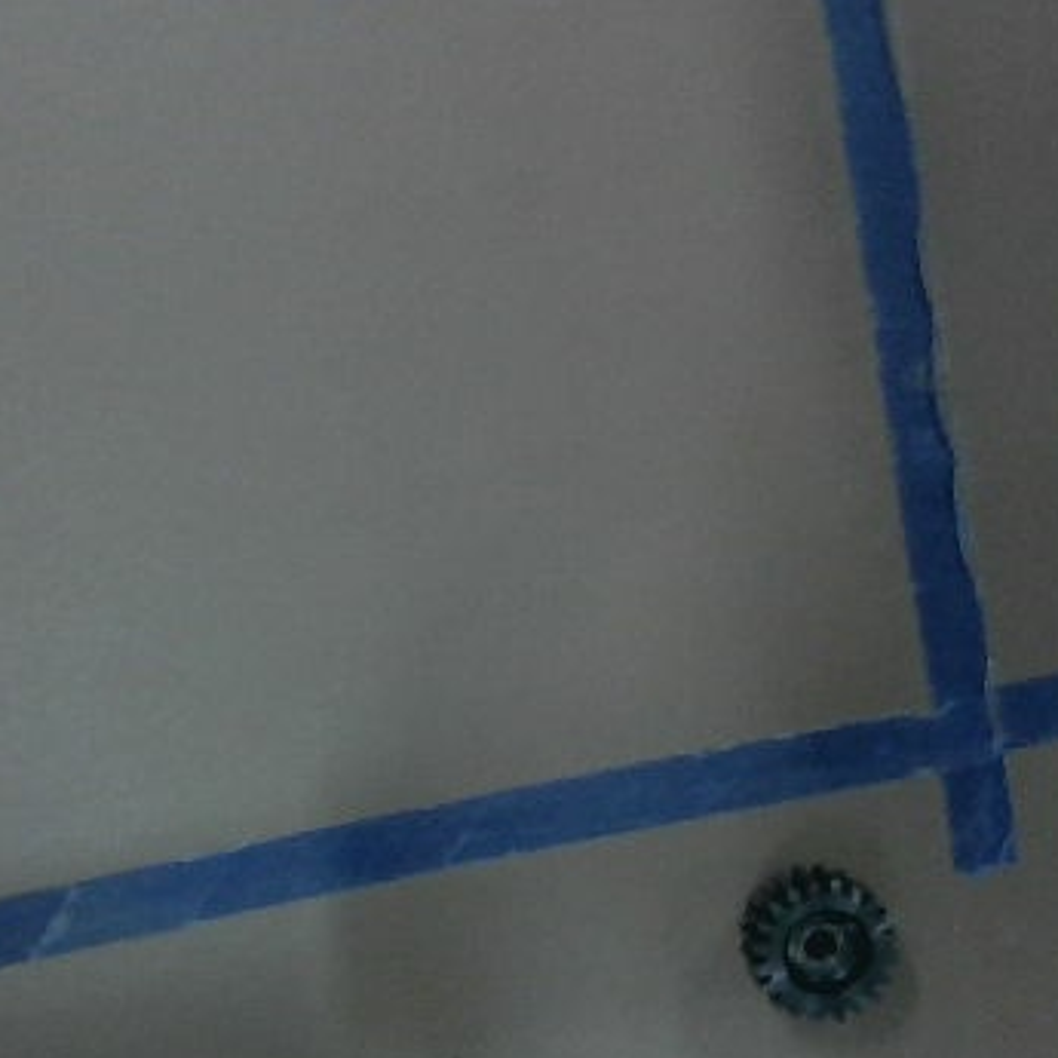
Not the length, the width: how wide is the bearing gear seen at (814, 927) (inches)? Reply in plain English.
Side to side, the width of the bearing gear seen at (814, 927) is about 0.9 inches.
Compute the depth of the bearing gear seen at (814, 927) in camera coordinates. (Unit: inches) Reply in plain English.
The camera is separated from the bearing gear seen at (814, 927) by 8.4 inches.
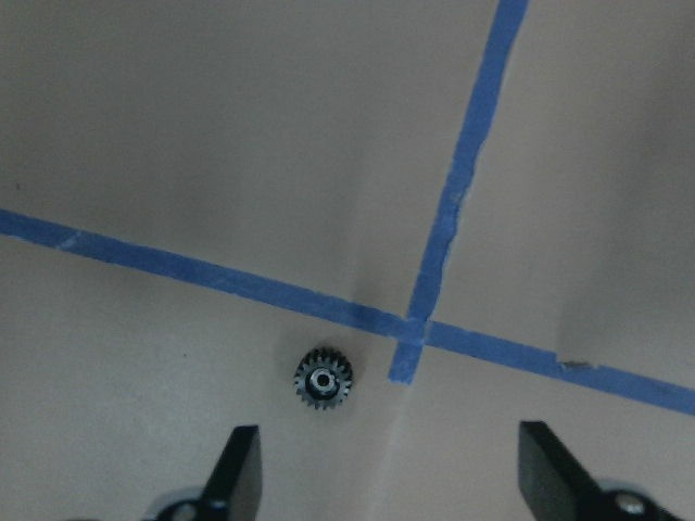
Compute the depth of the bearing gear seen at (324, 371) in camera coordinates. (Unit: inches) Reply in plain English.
The camera is separated from the bearing gear seen at (324, 371) by 7.6 inches.
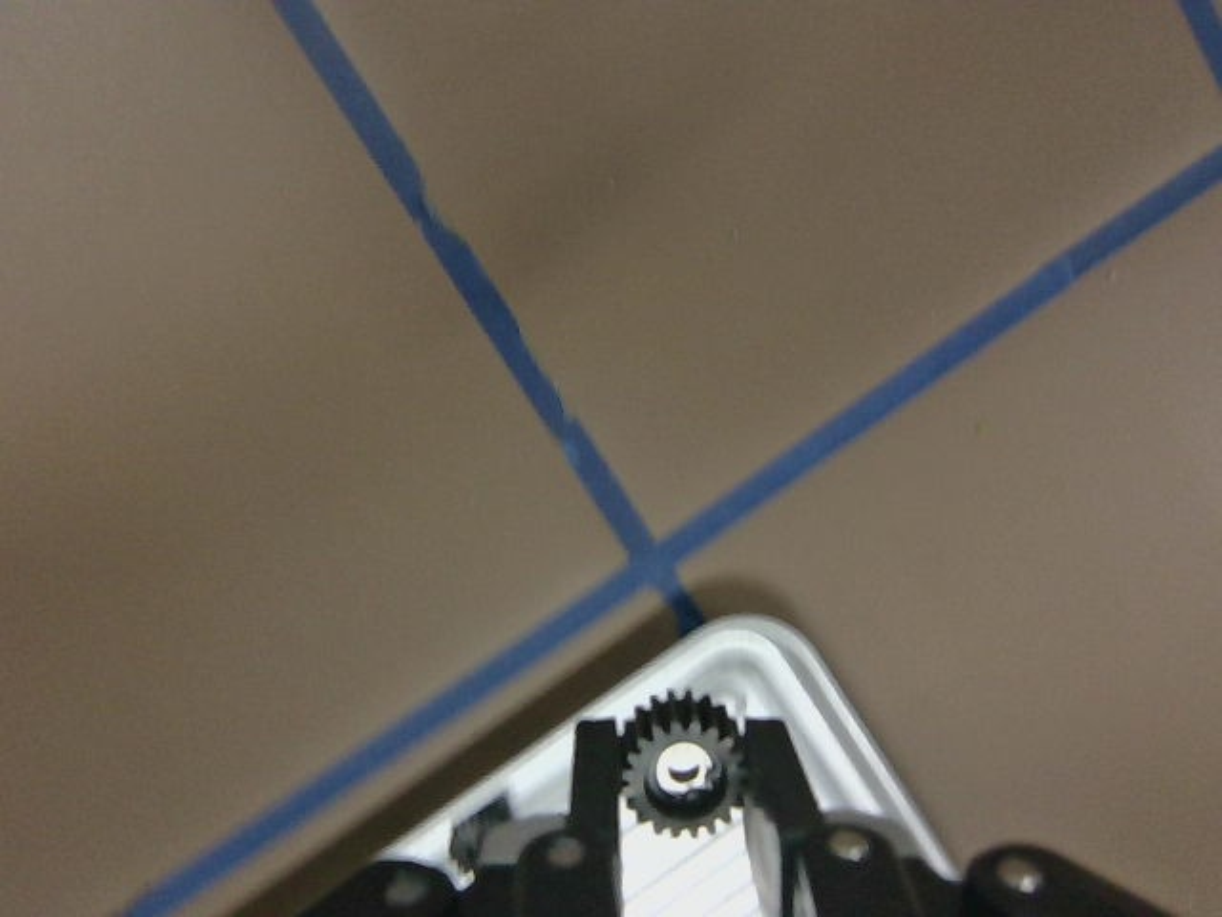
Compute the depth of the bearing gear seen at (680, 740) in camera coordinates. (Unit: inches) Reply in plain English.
The camera is separated from the bearing gear seen at (680, 740) by 5.7 inches.
